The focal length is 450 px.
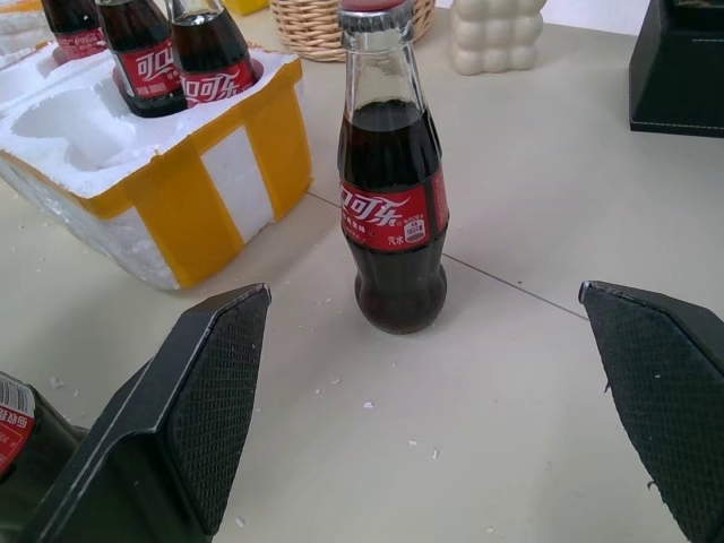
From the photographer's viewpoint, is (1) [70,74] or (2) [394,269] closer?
(2) [394,269]

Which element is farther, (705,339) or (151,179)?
(151,179)

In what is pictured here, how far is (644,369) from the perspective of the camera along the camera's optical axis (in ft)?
0.26

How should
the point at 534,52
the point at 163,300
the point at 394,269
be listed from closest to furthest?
the point at 394,269 < the point at 163,300 < the point at 534,52

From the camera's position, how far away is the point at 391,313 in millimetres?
259

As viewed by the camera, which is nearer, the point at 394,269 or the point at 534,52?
the point at 394,269

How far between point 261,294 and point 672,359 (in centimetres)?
7.5

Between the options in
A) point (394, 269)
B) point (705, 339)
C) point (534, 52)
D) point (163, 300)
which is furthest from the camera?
point (534, 52)

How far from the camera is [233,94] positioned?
11.30 inches

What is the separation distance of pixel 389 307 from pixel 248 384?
0.18 metres

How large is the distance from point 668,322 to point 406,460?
17.9 cm

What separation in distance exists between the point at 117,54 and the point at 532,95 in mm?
371

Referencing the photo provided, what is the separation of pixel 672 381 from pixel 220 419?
0.07 metres

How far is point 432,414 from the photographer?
0.24m

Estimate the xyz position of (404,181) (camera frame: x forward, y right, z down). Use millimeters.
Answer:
(197, 21, -39)

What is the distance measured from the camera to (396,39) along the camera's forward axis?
0.17 m

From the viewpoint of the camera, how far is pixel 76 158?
0.28m

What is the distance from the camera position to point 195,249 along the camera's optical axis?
11.50 inches

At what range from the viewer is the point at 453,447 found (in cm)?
22.7

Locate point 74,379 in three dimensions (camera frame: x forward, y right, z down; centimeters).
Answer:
(27.8, -17.8, 6.9)

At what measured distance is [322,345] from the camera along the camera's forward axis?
27.6 centimetres

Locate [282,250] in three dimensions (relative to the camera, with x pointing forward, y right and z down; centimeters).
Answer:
(33.5, -5.6, -1.5)

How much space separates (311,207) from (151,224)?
0.14m
